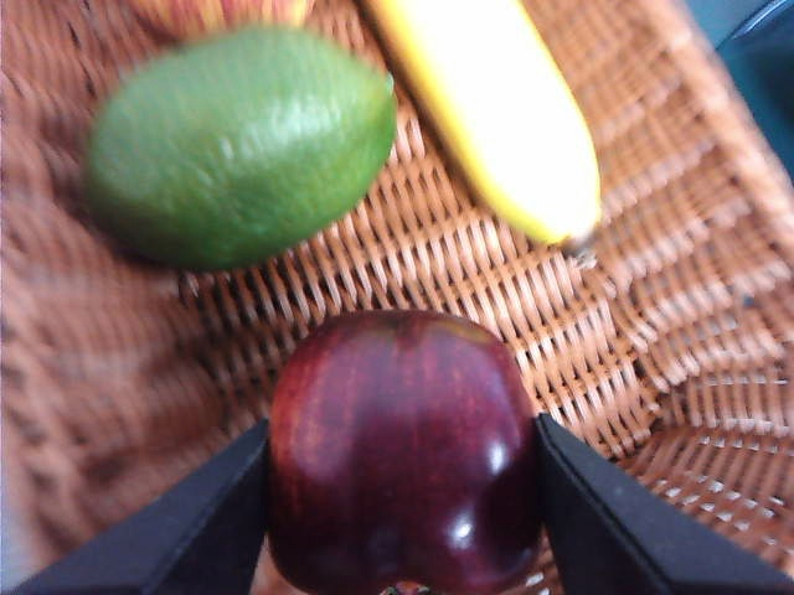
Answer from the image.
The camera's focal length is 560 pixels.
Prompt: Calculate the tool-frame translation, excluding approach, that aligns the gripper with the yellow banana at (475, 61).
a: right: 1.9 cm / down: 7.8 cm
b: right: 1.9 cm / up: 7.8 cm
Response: b

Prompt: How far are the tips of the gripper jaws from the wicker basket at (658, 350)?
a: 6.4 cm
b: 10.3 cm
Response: b

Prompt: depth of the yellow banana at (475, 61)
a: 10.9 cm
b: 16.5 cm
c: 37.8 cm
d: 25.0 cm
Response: b

